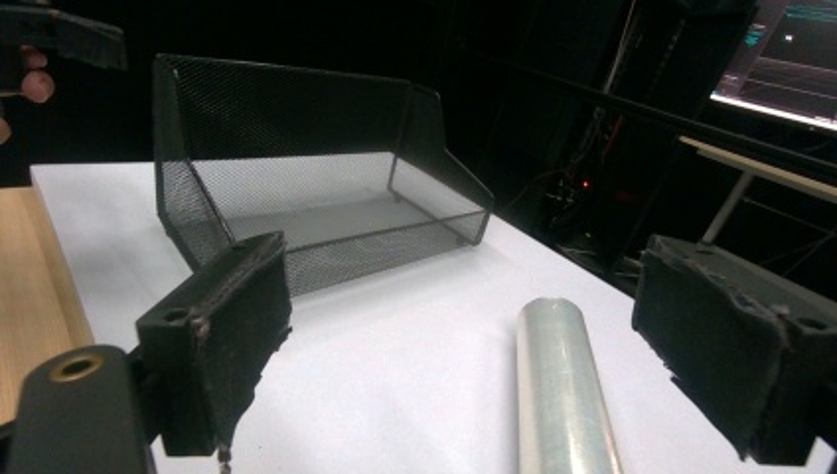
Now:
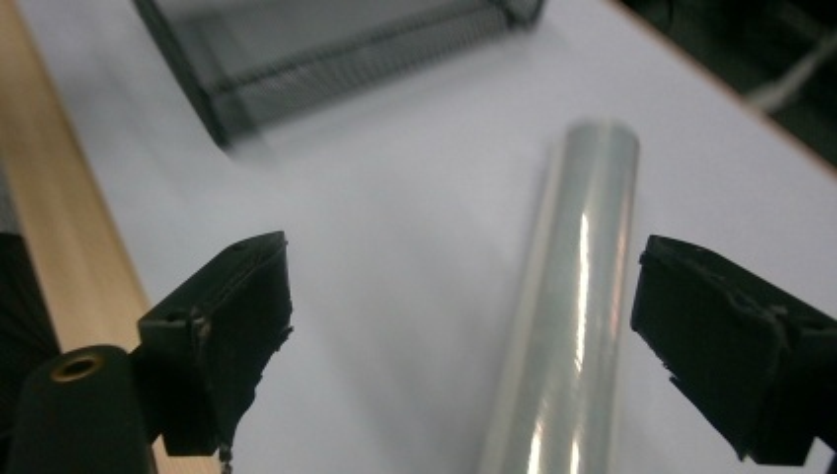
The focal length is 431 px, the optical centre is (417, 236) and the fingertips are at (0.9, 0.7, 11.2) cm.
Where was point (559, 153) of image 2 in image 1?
[523, 322]
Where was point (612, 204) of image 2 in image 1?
[576, 347]
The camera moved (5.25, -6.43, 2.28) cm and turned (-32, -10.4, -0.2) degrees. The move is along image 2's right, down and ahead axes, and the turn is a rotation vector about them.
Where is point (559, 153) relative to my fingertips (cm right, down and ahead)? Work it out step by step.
Match in image 1: (523, 322)
Lens distortion: small
With the camera's turn undone = (523, 322) rotated by (32, 10.4, 0.2) degrees = (621, 70)
Disparity in y = 70 - 153 = -83 px
Pixels from centre = 70 - 236 = -166 px
Depth = (focal length * move down - pixels from centre * move ahead) / disparity = (431 * (-6.43) - (-166) * 2.28) / (-83) = (-2771.33 - (-378.48)) / (-83) = -2392.85 / (-83) = 28.8 cm
Right of the camera = (x - centre x) * depth / focal length = (559 - 417) * 28.8 / 431 = 9.5 cm
Down from the camera = (y - centre y) * depth / focal length = (153 - 236) * 28.8 / 431 = -5.5 cm
Offset = (right, down, depth) - fingertips = (9.5, -5.5, 28.8) - (0.9, 0.7, 11.2) = (8.6, -6.2, 17.6) cm
If I closed now, would that point be between the fingertips? no
